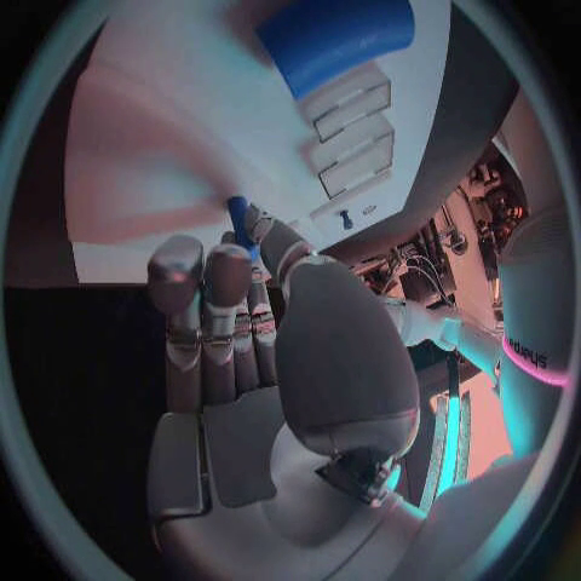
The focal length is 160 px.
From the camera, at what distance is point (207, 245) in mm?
177

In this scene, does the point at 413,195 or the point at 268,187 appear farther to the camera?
the point at 413,195

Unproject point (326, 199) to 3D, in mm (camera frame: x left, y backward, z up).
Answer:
(-47, -178, 86)

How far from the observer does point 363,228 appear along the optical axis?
12.01 inches

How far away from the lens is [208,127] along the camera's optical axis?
0.231 ft

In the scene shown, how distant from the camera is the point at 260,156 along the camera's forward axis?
10.4cm

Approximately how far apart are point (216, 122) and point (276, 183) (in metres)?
0.071

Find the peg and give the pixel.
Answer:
(240,224)

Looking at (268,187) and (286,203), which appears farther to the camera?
(286,203)

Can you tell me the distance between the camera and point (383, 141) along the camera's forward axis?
0.091 metres

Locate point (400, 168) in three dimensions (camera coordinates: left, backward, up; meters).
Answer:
(-0.140, -0.150, 0.119)

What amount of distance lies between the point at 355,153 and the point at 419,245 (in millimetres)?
756

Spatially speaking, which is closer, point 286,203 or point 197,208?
point 197,208

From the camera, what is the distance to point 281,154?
4.23 inches

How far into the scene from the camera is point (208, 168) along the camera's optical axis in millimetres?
96

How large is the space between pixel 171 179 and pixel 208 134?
3.8 cm

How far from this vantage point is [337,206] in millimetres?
189

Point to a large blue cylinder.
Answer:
[333,38]

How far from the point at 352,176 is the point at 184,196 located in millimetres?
143
